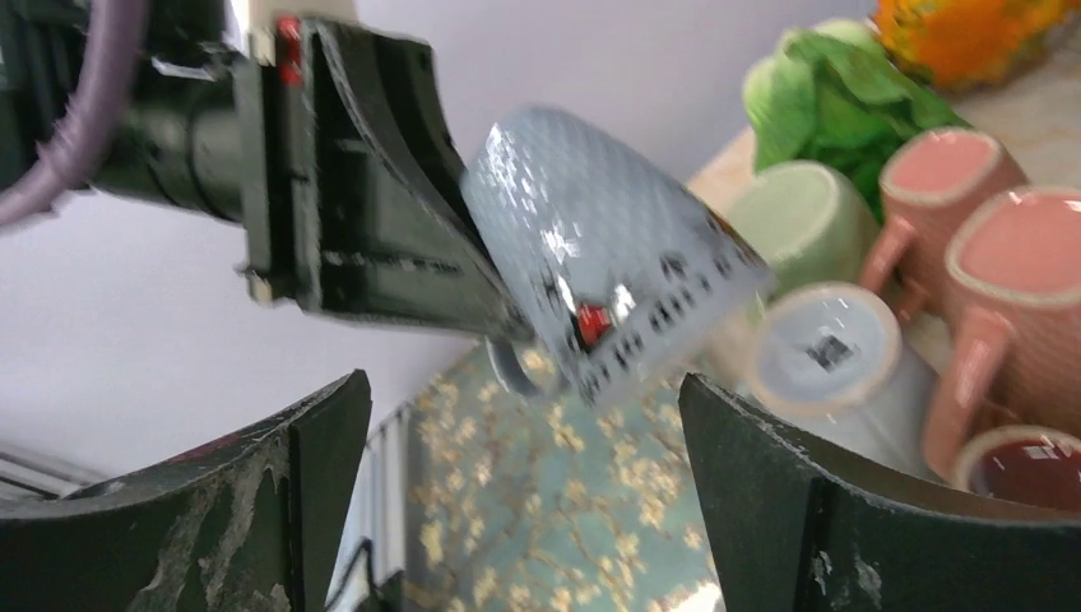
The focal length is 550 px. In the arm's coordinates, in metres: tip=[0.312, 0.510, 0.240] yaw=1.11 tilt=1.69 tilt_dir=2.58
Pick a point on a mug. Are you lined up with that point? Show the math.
Mug: at (599, 262)
Where the gripper would land if it went straight down: below the image
Offset right in the image ≈ 0.033 m
Offset up in the image ≈ 0.017 m
Image right, in the arm's axes = (cos(yaw), sin(yaw)) = (cos(1.11), sin(1.11)) = (0.445, 0.896)
Image up, in the arm's axes = (-sin(yaw), cos(yaw)) = (-0.896, 0.445)
Move = offset right · image right + offset up · image up = 0.033 · (0.445, 0.896) + 0.017 · (-0.896, 0.445) = (-0.001, 0.037) m
Target = tip + move = (0.312, 0.510) + (-0.001, 0.037) = (0.311, 0.547) m
Distance to move = √((-0.001)² + 0.037²) = 0.037 m
Lined up (within 0.02 m)? 0.037 ≥ 0.02, so no
